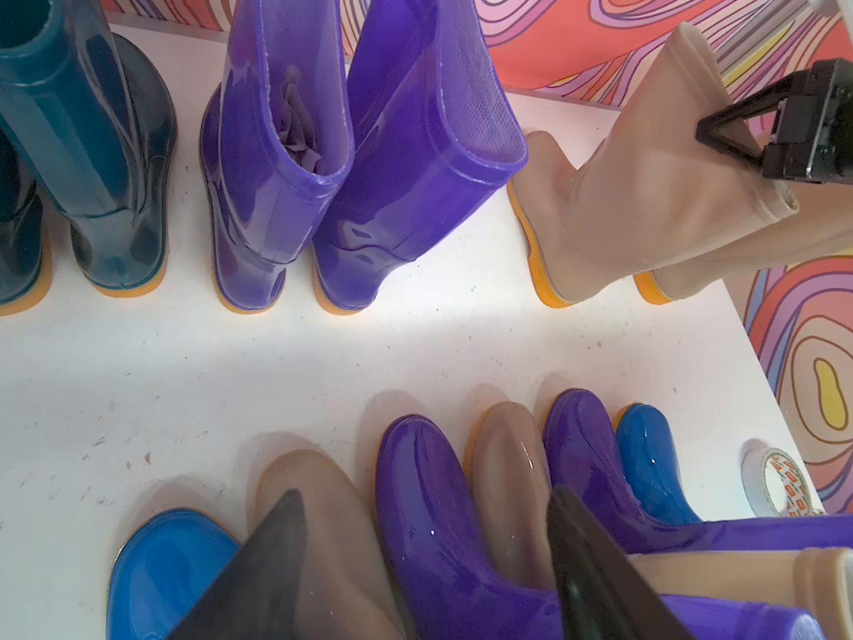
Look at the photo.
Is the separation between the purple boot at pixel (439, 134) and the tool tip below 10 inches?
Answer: yes
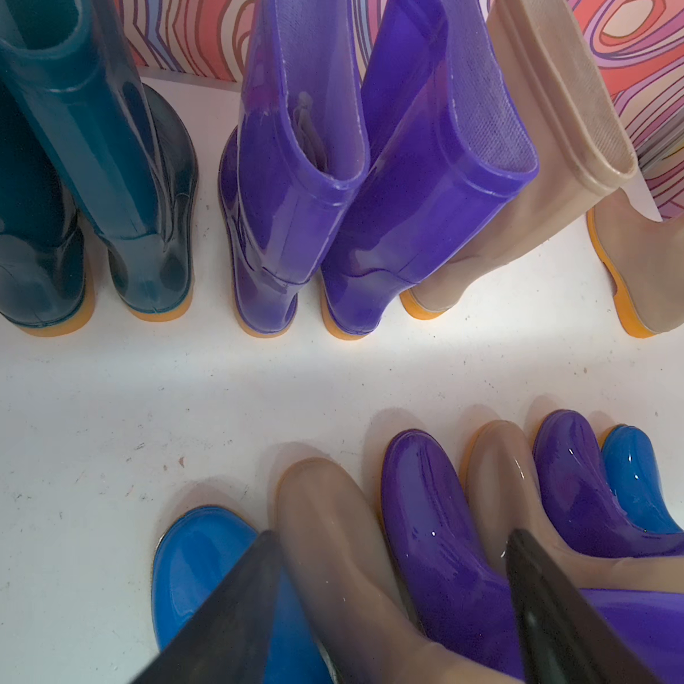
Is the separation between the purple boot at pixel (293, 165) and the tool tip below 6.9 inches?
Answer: yes
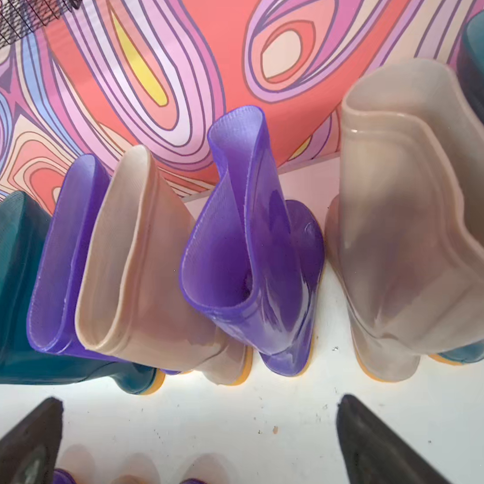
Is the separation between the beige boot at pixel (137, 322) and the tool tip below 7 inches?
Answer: yes
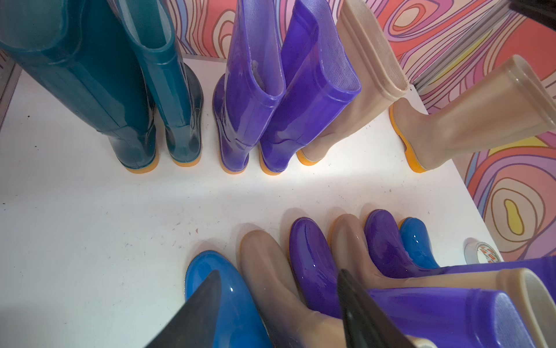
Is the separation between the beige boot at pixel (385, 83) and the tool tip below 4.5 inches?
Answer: no
